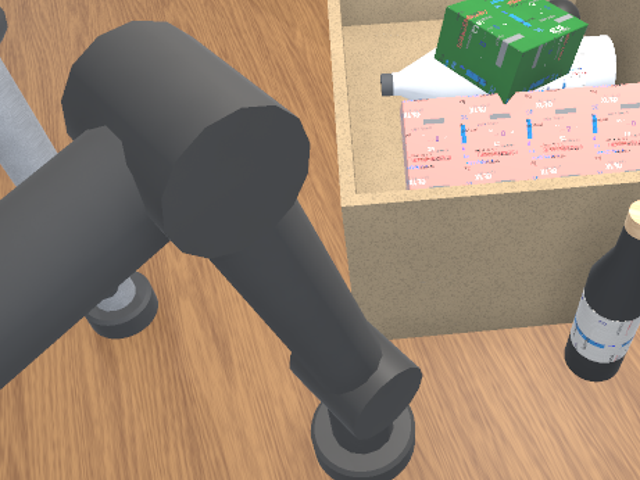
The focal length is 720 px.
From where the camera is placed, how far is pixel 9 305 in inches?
11.82

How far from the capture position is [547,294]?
0.727 meters

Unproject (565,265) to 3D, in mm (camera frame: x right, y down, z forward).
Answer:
(243, 25, 690)

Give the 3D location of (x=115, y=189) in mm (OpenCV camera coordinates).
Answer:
(-82, -20, 308)

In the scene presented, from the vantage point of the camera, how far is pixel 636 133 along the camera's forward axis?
2.484 feet

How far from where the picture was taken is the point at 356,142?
38.85 inches

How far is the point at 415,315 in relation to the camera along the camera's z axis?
0.748 metres

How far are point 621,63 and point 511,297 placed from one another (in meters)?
0.429

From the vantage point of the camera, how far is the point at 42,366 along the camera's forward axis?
810 mm

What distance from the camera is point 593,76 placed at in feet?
3.061

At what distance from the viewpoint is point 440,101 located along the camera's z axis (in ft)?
2.527
